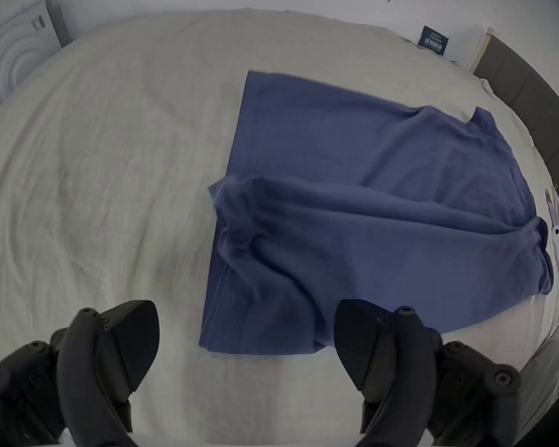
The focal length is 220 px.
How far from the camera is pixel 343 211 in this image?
0.18 meters

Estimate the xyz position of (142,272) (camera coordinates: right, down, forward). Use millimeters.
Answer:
(-102, 40, 138)

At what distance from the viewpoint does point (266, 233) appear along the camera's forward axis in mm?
162

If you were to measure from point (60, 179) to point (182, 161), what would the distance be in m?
0.16

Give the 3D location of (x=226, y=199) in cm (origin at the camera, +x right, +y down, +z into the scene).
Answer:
(-4.0, -1.8, 16.0)

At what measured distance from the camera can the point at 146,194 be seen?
0.16 m

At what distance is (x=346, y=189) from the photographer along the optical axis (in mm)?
188

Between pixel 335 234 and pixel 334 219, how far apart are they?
13 millimetres

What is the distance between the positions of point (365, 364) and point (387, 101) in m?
0.33

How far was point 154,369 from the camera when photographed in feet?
0.37

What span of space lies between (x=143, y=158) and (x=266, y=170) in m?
0.12

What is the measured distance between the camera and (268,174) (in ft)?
0.62

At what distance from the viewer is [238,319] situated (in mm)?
138

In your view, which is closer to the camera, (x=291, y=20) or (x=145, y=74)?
(x=145, y=74)

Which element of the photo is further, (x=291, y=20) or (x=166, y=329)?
(x=291, y=20)

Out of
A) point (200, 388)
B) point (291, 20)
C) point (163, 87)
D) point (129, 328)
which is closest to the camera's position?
point (129, 328)

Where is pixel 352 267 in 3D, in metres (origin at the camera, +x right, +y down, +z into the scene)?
(0.058, 0.035, 0.163)

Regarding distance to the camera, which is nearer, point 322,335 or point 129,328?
point 129,328

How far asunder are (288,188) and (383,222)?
9.2 cm

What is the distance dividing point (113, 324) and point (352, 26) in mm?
928

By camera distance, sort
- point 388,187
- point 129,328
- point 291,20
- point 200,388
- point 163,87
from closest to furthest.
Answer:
point 129,328, point 200,388, point 388,187, point 163,87, point 291,20

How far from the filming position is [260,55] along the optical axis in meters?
0.29

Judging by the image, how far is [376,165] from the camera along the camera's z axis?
215mm
